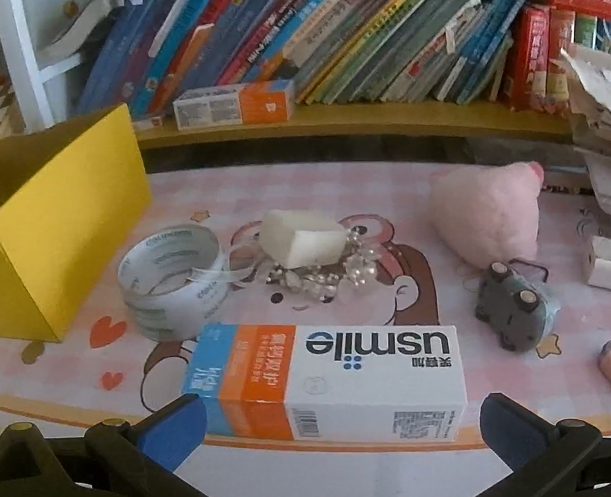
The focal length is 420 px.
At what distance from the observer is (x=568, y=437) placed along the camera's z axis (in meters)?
0.072

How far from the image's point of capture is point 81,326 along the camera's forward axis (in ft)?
1.026

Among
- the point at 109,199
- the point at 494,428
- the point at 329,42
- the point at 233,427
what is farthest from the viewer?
the point at 329,42

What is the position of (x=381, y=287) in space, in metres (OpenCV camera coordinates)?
(0.056, 0.029, 0.310)

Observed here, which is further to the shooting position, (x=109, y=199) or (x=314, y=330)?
(x=109, y=199)

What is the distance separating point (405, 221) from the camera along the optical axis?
14.84 inches

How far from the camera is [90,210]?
348 millimetres

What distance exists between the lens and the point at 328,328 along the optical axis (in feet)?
0.760

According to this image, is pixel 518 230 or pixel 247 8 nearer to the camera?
pixel 518 230

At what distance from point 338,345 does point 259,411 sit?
5.4 cm

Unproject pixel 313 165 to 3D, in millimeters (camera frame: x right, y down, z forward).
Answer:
(8, -95, 482)

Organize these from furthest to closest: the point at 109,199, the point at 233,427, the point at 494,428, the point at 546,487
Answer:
the point at 109,199 > the point at 233,427 > the point at 494,428 > the point at 546,487

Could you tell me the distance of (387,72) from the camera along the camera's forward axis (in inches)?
19.54

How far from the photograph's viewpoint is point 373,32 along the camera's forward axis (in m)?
0.470

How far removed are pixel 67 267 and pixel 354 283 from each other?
0.234 m

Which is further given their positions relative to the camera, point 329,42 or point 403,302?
point 329,42

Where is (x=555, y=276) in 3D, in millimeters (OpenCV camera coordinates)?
(200, 18, 299)

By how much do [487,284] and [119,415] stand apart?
257mm

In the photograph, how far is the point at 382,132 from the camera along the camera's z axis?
479 millimetres

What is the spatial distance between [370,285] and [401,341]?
98mm

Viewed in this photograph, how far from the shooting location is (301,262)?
0.996ft

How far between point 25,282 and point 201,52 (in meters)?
0.379

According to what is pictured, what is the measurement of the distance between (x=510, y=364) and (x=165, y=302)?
22.6 cm
